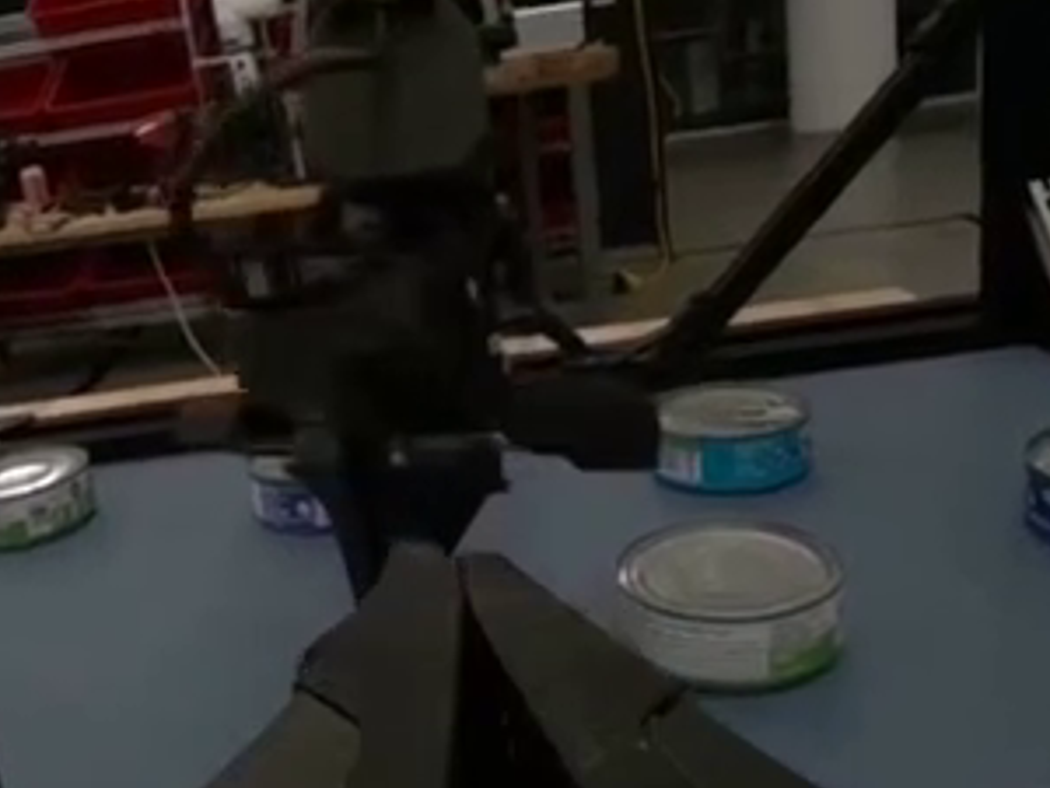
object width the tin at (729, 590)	0.077 meters
